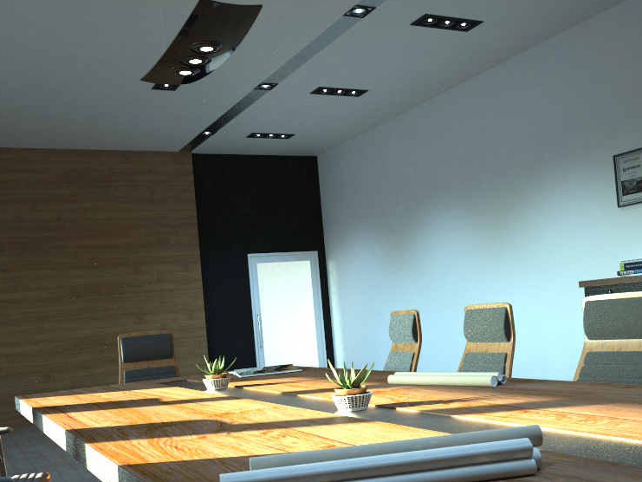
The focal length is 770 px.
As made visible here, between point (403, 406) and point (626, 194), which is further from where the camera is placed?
point (626, 194)

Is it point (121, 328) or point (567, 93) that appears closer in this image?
point (567, 93)

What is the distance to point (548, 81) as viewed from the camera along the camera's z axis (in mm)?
7860

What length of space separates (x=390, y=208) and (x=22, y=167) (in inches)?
197

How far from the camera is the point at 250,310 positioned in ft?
38.8

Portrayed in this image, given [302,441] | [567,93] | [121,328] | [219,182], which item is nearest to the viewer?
[302,441]

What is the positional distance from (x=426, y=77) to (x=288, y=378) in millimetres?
5437

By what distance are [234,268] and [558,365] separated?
18.3 feet

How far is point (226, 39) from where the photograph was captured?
392 cm

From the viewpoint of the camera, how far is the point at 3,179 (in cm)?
1045

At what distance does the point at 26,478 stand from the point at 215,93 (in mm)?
5666

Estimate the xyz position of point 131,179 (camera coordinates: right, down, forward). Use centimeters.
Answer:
(-271, -86, 1120)

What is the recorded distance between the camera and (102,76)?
314 inches

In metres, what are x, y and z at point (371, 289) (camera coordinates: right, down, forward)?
(0.74, 0.71, 11.22)

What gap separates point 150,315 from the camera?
11064 millimetres

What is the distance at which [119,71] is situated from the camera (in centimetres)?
785

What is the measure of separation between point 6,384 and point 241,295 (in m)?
3.52

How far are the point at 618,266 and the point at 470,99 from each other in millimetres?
2905

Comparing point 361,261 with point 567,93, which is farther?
point 361,261

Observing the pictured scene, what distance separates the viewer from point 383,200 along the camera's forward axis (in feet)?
35.6

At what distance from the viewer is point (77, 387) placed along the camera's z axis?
1050 cm

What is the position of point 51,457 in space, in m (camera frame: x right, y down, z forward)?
(-2.57, 2.06, 7.28)

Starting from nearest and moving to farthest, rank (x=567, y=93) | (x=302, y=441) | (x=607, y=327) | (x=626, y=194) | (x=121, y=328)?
(x=302, y=441), (x=607, y=327), (x=626, y=194), (x=567, y=93), (x=121, y=328)
